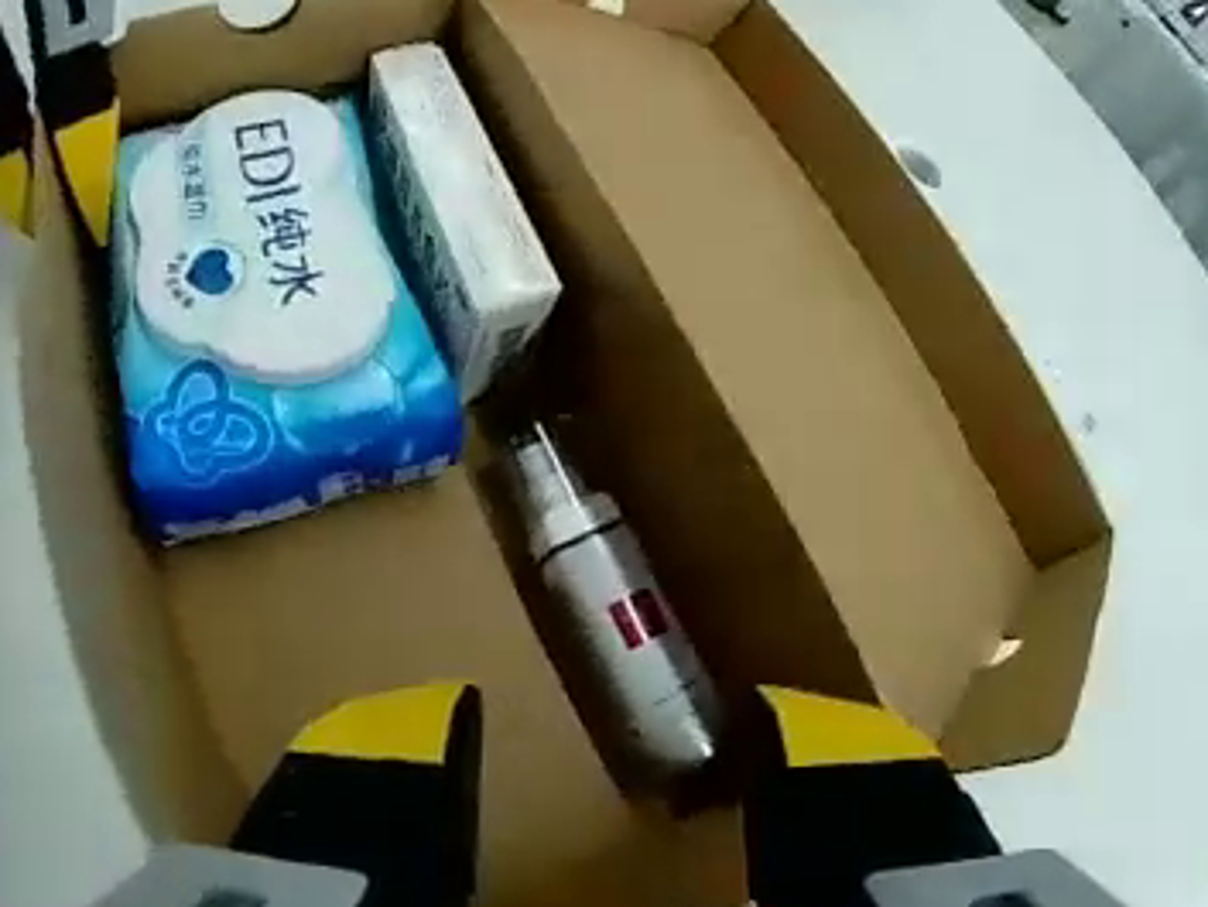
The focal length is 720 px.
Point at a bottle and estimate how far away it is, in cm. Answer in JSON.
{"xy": [586, 552], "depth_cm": 21.4}
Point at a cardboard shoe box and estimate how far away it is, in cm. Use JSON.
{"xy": [840, 460], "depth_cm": 19.9}
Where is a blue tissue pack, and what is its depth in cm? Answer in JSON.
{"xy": [282, 371], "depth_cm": 17.8}
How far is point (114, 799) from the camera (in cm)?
15.6
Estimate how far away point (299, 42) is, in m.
0.221
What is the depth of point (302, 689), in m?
0.193
